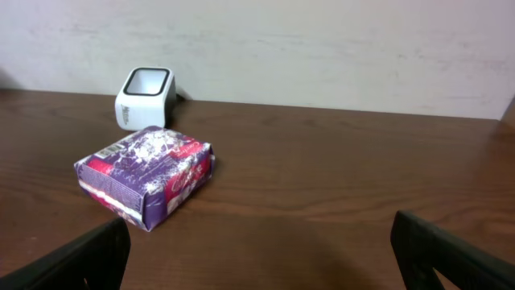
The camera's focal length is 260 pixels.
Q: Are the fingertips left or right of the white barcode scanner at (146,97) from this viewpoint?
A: Right
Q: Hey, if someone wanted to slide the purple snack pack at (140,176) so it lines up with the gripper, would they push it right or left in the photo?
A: Right
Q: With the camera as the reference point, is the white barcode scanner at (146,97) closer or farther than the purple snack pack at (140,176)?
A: Farther
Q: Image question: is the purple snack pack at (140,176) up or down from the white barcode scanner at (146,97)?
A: Down
